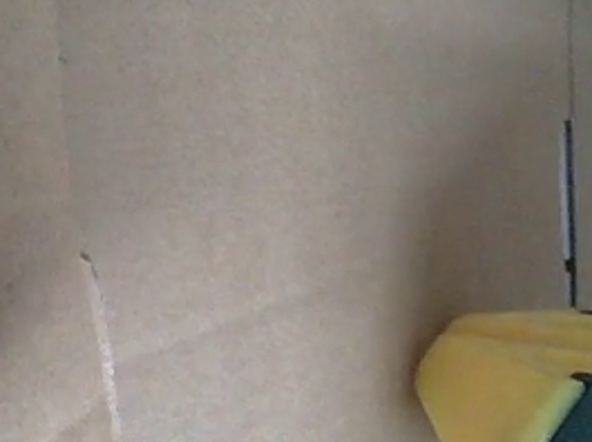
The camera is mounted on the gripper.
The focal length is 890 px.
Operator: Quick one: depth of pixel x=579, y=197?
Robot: Maybe 290 millimetres.
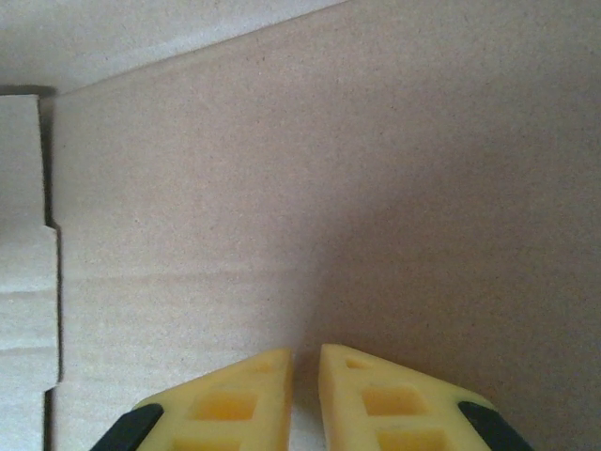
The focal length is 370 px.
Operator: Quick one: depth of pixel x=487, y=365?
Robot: Maybe 81 millimetres.
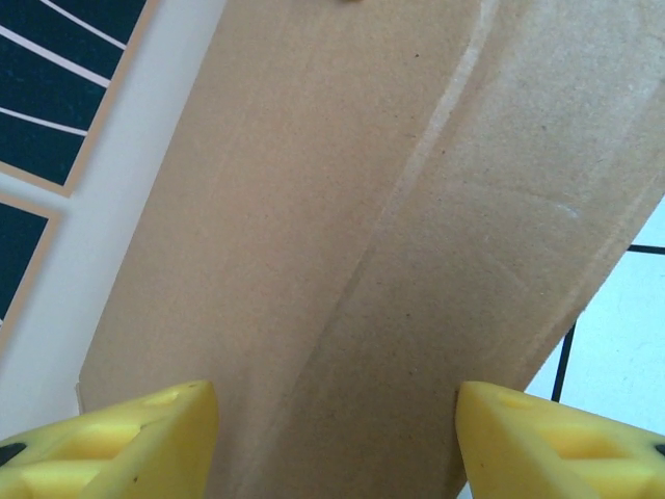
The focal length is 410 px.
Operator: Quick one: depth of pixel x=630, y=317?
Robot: Maybe 208 millimetres.
